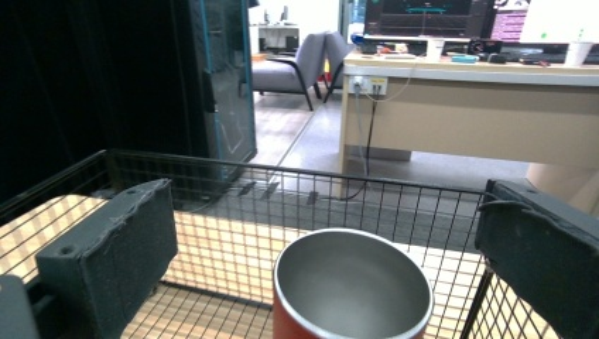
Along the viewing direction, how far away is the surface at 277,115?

306.0 cm

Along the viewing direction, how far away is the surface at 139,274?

7.1 cm

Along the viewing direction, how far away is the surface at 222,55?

156.8 cm

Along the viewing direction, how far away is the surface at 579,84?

122.0 cm

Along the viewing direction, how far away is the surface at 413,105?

139.2 cm

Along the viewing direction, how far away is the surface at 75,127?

121.9 cm

